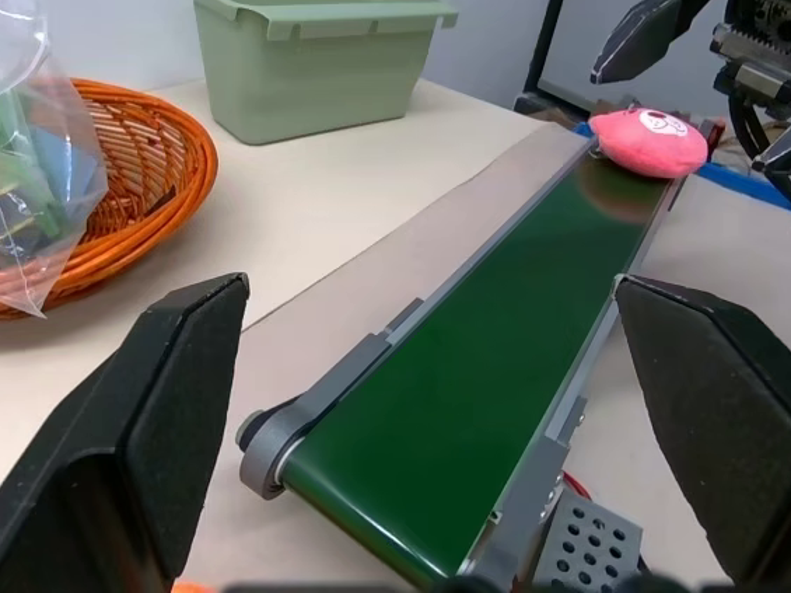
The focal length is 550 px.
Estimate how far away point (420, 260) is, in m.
0.453
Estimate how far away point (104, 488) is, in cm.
5.9
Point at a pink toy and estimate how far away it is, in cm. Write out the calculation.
Pixel: (647, 142)
Edges: (589, 128), (709, 158)
Span in pixels = sqrt((709 - 589)**2 + (158 - 128)**2) = 124 px
Actual span ~ 10.5 cm
Depth = focal length * actual span / span in pixels = 550 * 10.5 / 124 = 46.6 cm
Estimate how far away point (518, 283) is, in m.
0.336
